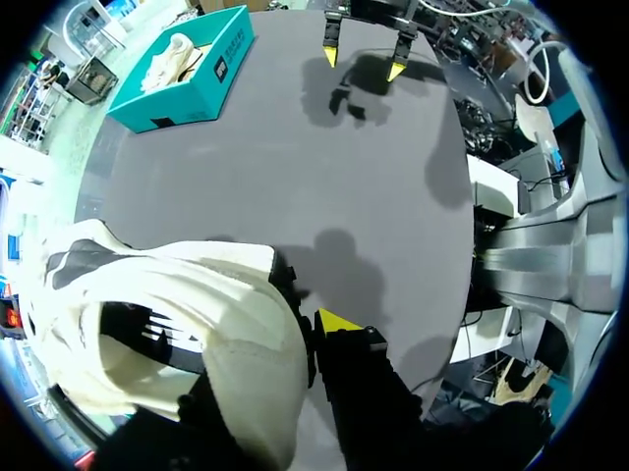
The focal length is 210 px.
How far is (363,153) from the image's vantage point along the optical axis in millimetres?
384

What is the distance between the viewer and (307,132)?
388mm

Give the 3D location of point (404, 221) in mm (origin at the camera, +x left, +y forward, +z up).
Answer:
(-188, 372, 26)

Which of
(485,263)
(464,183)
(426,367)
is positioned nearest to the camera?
(426,367)

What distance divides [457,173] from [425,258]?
8.86 inches

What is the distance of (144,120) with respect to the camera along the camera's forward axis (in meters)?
0.340

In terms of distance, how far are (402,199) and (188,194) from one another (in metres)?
0.436

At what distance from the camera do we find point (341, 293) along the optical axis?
1.190 feet

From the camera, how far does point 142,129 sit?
379mm

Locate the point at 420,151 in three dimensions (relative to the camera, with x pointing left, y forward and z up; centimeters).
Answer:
(-24.9, 38.3, 18.2)

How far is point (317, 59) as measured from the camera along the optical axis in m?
0.406

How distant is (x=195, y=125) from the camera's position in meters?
0.394

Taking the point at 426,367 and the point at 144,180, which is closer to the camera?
the point at 426,367

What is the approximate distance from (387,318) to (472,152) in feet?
4.620

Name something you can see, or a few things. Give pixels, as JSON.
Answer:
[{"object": "white shoe", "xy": [186, 314]}]

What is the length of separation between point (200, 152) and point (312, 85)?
0.299m

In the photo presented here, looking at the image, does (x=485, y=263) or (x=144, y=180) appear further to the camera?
(x=485, y=263)

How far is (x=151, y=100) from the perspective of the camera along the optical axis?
0.903 feet
